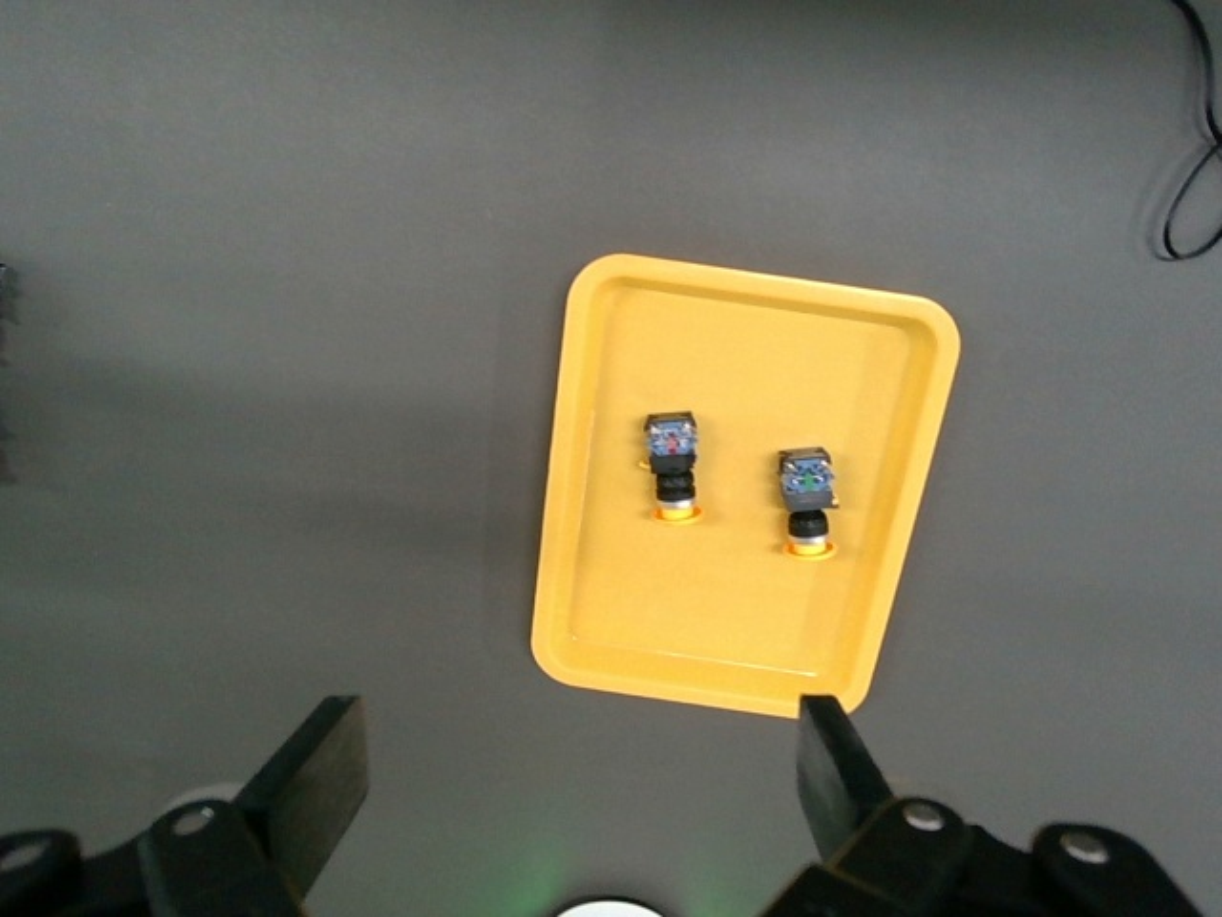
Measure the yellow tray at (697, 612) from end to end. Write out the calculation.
True size: about 33.0 cm
Edge pixels: (708, 703), (770, 276)
Size in pixels = sqrt((770 - 708)^2 + (703 - 276)^2) = 431 px
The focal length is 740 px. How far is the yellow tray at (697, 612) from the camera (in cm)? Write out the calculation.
Distance = focal length * true size / size in pixels = 740 * 33.0 / 431 = 56.7 cm
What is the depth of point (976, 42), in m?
0.460
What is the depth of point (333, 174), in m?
0.510
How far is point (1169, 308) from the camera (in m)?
0.498
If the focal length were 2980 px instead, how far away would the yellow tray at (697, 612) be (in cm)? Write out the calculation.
Distance = focal length * true size / size in pixels = 2980 * 33.0 / 431 = 228.2 cm
